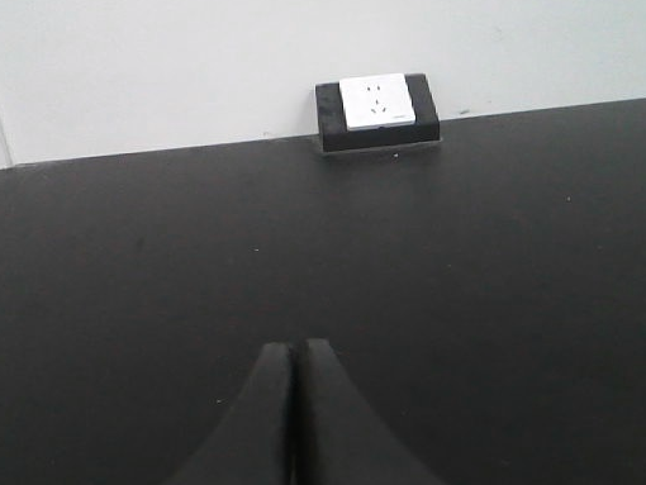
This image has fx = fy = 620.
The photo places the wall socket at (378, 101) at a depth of 806 mm.
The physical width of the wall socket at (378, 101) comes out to 85 mm.
